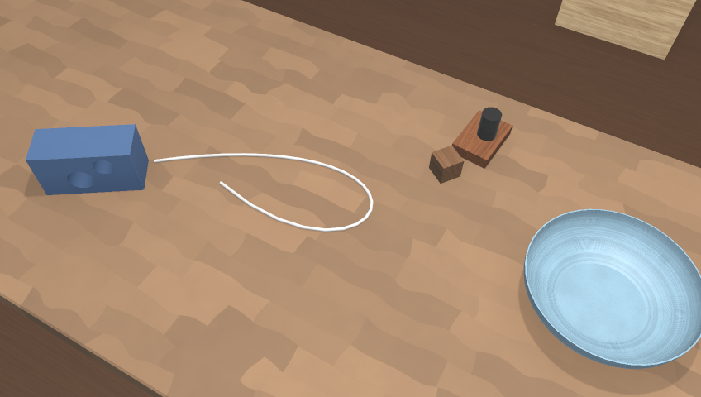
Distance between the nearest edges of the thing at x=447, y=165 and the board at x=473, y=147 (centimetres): 1.3
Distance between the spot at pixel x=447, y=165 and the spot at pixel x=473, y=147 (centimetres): 5.1
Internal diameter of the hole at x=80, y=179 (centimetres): 2.6
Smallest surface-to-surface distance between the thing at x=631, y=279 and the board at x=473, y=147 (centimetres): 10.9
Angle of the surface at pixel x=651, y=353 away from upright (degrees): 55
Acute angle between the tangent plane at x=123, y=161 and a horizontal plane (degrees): 90
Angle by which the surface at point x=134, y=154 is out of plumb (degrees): 0
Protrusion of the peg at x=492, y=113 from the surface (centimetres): 3.2
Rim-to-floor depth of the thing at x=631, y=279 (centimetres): 3.8
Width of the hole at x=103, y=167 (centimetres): 2.1
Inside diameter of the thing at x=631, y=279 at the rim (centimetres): 15.8
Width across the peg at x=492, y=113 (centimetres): 2.2
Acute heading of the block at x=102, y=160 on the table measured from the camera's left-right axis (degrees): 5
